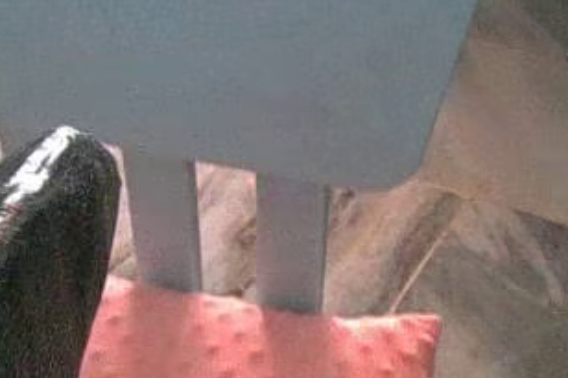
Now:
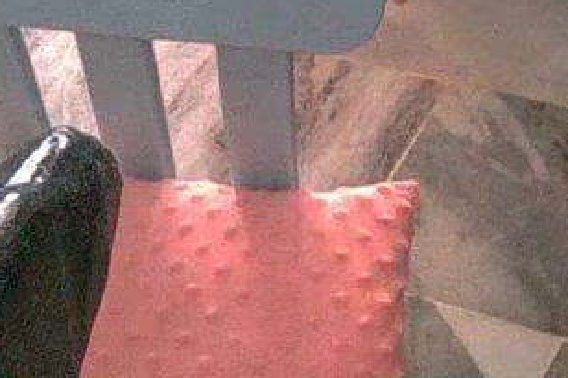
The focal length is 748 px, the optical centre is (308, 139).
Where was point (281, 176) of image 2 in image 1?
[307, 299]
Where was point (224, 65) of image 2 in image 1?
[264, 192]
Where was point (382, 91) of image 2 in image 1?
[402, 201]
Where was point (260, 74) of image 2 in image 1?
[298, 203]
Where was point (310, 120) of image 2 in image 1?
[330, 225]
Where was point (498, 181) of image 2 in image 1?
[514, 301]
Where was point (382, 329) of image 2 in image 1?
out of view
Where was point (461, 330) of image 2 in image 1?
out of view
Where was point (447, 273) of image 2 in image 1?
out of view
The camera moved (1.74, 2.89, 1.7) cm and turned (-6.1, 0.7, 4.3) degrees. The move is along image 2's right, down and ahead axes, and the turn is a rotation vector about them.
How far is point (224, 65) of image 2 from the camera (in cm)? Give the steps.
Match in image 1: (264, 192)
Lens distortion: small
Without the rotation = (264, 192) rotated by (6.1, -0.7, -4.3) degrees = (256, 116)
Shift in y = 116 - 65 = 51 px
Pixels from centre = 116 - 139 = -23 px
Depth = (focal length · move down - pixels from centre · move ahead) / shift = (748 · 2.89 - (-23) · 1.7) / 51 = (2161.72 - (-39.1)) / 51 = 2200.82 / 51 = 43.2 cm
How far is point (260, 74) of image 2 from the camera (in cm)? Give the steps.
Match in image 1: (298, 203)
Lens distortion: small
Without the rotation = (298, 203) rotated by (6.1, -0.7, -4.3) degrees = (291, 124)
Shift in y = 124 - 74 = 50 px
Pixels from centre = 124 - 139 = -15 px
Depth = (focal length · move down - pixels from centre · move ahead) / shift = (748 · 2.89 - (-15) · 1.7) / 50 = (2161.72 - (-25.5)) / 50 = 2187.22 / 50 = 43.7 cm
